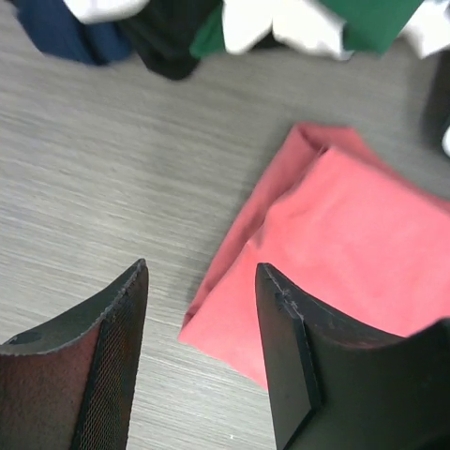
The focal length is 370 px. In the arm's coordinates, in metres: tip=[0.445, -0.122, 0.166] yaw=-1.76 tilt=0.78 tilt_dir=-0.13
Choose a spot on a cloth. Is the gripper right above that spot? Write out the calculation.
Cloth: pixel (54, 30)
Spot straight below the gripper: (218, 231)
Error right in the image ≈ -0.106 m
Error up in the image ≈ 0.139 m
Image right, in the arm's axes = (cos(yaw), sin(yaw)) = (cos(-1.76), sin(-1.76)) = (-0.188, -0.982)
Image up, in the arm's axes = (-sin(yaw), cos(yaw)) = (0.982, -0.188)
Move = error right · image right + error up · image up = -0.106 · (-0.188, -0.982) + 0.139 · (0.982, -0.188) = (0.156, 0.078) m
Target = tip + move = (0.445, -0.122) + (0.156, 0.078) = (0.601, -0.044) m
Distance to move = √(0.156² + 0.078²) = 0.174 m
Lined up (within 0.02 m)? 0.174 ≥ 0.02, so no
